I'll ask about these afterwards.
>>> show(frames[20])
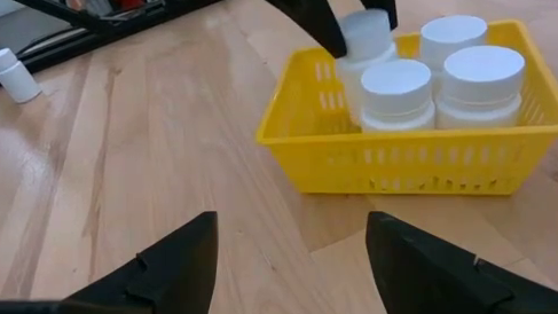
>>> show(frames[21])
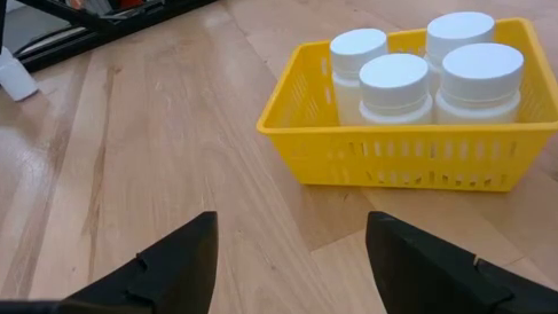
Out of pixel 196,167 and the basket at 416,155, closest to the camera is the basket at 416,155.
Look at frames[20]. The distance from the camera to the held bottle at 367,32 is nine inches.
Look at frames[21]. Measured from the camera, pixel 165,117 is fifteen inches away.
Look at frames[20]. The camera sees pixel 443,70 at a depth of eight inches.
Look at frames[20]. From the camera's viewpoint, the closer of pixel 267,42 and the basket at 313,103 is the basket at 313,103.
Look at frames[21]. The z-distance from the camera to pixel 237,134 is thirteen inches.
